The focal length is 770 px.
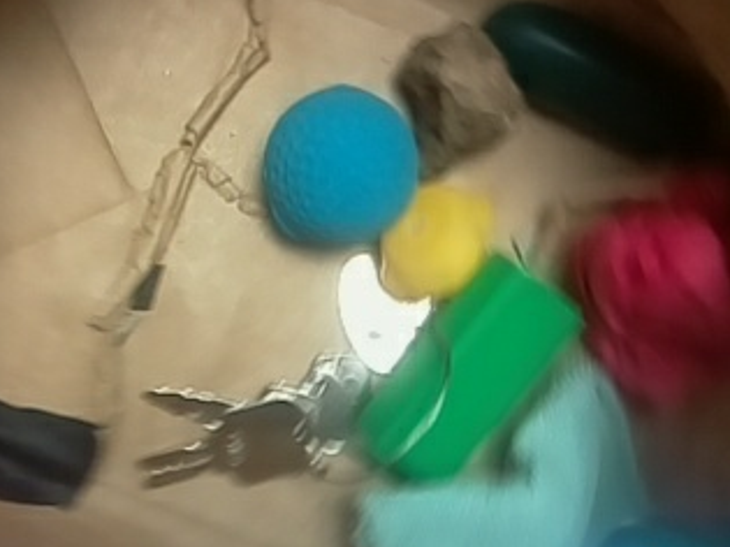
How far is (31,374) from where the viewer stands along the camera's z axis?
0.205 metres

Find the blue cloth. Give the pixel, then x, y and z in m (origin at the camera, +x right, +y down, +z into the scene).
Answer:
(511, 527), at (0.038, 0.065, 0.197)

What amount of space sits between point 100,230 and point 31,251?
21 mm

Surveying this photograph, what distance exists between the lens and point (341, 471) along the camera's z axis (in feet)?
0.739

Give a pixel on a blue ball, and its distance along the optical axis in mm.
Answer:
(341, 165), 197 mm

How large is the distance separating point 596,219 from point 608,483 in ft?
0.239

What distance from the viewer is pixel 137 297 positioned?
0.702 feet

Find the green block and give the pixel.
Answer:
[469,367]

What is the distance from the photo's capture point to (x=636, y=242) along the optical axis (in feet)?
0.661

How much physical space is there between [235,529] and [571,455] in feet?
0.316

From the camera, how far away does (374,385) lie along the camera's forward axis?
8.96 inches

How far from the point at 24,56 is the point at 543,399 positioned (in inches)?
6.95

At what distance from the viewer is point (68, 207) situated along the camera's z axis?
21.0 centimetres

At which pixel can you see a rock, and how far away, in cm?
(457, 89), 21.0 cm

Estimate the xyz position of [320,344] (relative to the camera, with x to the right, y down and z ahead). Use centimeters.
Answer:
(-1.3, 2.1, 22.7)

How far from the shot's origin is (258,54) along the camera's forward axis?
22.7 centimetres

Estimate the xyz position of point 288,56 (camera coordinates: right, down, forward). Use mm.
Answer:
(-22, -64, 230)

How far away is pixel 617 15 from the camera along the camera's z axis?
22.8 cm
